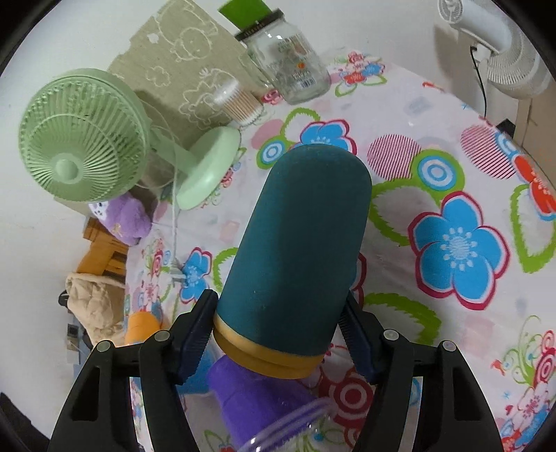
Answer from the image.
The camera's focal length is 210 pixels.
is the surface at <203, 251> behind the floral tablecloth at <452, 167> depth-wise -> yes
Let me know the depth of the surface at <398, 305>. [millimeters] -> 124 millimeters
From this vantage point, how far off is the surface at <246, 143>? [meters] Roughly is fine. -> 0.31 meters
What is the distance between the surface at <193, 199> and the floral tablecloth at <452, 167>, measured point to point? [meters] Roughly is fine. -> 0.34 meters
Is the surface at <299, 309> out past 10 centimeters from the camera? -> no
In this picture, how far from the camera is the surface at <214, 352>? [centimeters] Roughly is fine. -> 20 centimeters
